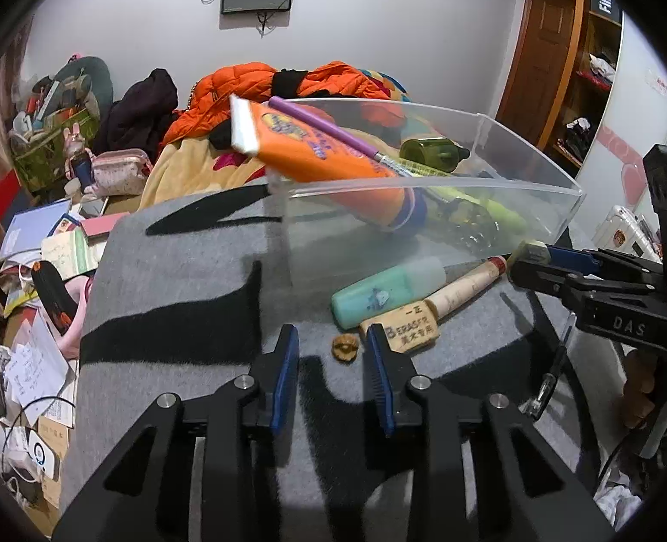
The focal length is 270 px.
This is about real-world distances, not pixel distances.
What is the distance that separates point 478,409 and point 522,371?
3.76 inches

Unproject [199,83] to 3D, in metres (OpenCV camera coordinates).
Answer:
(-0.396, -0.551, 0.558)

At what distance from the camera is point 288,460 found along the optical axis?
9.3cm

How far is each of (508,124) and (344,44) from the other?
1559mm

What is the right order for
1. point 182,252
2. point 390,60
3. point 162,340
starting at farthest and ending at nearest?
1. point 390,60
2. point 182,252
3. point 162,340

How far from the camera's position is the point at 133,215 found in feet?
0.59

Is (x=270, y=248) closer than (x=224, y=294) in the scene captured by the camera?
No

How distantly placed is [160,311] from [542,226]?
0.29 m

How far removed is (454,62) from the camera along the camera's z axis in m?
1.43

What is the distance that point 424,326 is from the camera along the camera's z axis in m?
0.13

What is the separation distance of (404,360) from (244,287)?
97 millimetres

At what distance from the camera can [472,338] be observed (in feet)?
0.47

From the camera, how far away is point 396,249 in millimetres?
142

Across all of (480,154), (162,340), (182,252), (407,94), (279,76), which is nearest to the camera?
(162,340)

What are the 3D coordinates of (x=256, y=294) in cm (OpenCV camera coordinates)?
(-4.3, 1.3, 14.3)

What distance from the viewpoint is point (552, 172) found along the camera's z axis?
174 mm

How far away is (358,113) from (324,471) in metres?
0.27

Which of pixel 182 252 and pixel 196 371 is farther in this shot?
pixel 182 252

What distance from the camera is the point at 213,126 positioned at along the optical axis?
54.5 cm

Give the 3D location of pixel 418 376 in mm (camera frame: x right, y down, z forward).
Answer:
(28, 35, 79)

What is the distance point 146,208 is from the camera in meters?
0.19

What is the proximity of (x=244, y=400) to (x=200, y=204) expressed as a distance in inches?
7.13

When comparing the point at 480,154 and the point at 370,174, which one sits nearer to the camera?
the point at 370,174
